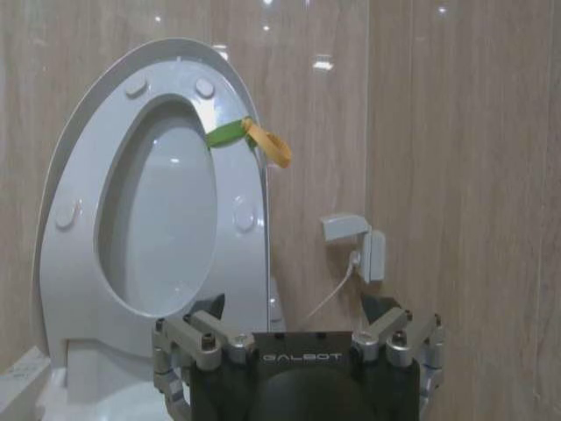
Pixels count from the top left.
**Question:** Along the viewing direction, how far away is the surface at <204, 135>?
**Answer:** ~56.8 centimeters

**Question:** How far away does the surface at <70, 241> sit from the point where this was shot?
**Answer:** ~46.0 centimeters

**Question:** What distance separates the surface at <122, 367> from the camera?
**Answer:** ~48.2 centimeters

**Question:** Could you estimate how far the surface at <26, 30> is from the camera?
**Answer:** ~80.8 centimeters

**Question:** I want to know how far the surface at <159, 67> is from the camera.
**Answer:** ~56.2 centimeters

